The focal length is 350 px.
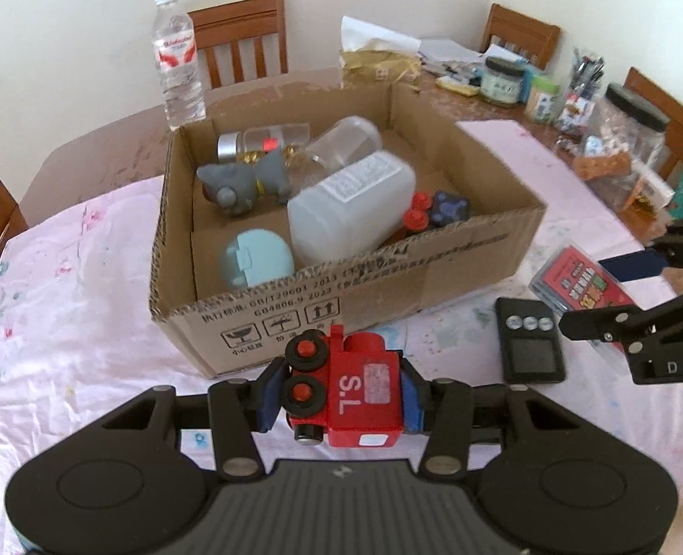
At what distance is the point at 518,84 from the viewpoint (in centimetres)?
45.6

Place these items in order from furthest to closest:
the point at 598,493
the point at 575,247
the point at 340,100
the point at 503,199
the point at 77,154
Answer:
1. the point at 77,154
2. the point at 340,100
3. the point at 503,199
4. the point at 575,247
5. the point at 598,493

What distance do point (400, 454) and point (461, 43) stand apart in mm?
1646

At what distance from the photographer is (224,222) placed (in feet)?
0.929

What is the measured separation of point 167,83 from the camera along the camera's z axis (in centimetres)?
37.4

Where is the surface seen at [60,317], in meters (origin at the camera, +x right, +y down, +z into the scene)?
(-0.252, 0.035, 0.231)

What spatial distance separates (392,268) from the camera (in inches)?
7.26

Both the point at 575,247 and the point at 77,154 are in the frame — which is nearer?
the point at 575,247

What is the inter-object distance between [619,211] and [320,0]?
1.182 meters

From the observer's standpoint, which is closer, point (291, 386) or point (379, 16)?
point (291, 386)

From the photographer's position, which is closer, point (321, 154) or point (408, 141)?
point (321, 154)

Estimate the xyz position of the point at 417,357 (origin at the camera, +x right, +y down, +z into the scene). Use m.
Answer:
(0.051, 0.053, 0.220)

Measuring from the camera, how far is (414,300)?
0.720 ft

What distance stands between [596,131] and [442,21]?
1212 mm

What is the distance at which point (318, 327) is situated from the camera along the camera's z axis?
20.3 cm

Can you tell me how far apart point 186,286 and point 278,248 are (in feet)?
0.225

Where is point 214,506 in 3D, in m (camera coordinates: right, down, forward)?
(-0.022, 0.038, 0.046)

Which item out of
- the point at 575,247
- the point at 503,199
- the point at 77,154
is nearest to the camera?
the point at 575,247

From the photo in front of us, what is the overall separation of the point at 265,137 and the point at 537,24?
1.299 metres

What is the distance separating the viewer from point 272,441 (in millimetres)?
186

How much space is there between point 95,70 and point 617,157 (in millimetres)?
1419

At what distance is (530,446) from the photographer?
5.9 centimetres

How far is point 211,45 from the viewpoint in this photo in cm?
89.7
